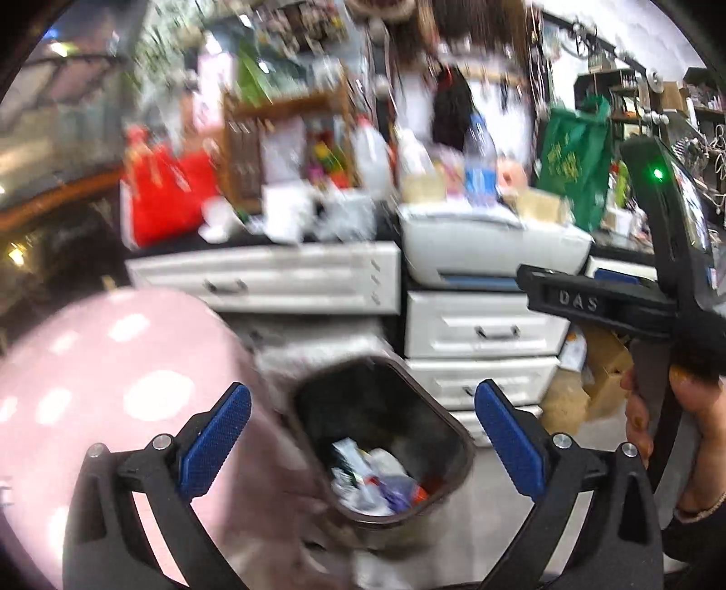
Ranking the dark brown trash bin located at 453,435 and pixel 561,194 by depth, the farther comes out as pixel 561,194.
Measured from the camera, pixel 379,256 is 53.5 cm away.
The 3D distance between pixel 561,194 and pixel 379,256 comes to 51.0 cm.
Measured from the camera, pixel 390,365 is 49.1 cm away.
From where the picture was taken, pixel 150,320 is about 33.3 cm away.
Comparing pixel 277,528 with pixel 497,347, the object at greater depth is pixel 497,347.
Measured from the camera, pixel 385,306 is 59.0 cm away.
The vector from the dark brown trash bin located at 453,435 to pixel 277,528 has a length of 28.3 cm.
